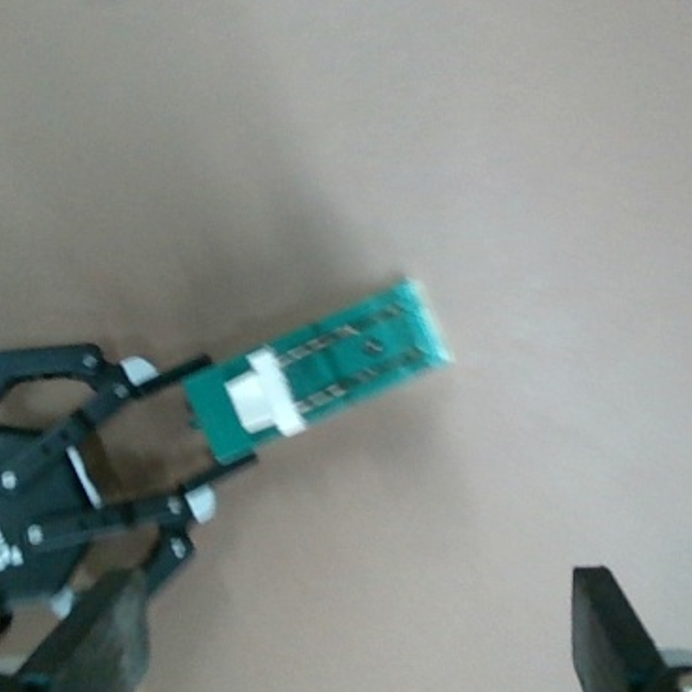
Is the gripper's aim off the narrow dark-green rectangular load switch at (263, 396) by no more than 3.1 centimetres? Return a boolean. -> False
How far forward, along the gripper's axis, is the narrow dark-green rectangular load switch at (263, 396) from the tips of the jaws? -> Close to 17.5 centimetres.
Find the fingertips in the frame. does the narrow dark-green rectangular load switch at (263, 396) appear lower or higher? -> In the frame, the narrow dark-green rectangular load switch at (263, 396) appears higher than the fingertips.
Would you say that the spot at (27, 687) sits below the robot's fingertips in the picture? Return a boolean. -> True.
